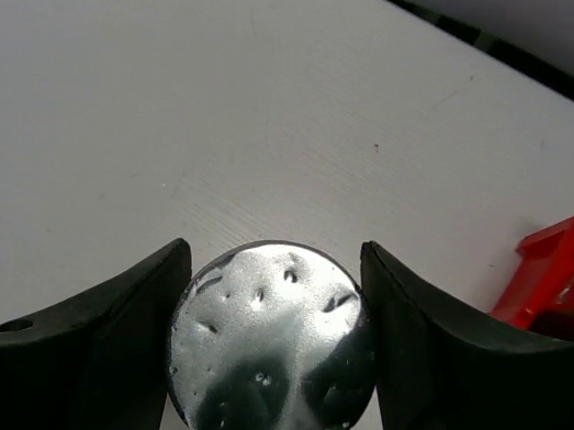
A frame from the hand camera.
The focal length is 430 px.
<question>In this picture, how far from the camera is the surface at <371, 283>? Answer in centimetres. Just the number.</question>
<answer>13.2</answer>
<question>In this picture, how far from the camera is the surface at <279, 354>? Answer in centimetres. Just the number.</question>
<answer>10.4</answer>
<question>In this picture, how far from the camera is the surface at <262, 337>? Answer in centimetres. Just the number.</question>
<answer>10.5</answer>
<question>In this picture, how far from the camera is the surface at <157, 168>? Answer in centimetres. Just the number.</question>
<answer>39.7</answer>
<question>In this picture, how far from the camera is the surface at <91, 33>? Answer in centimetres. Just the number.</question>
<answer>43.8</answer>
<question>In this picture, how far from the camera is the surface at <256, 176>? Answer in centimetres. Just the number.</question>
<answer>39.9</answer>
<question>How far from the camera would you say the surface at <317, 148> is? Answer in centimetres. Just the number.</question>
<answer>41.1</answer>
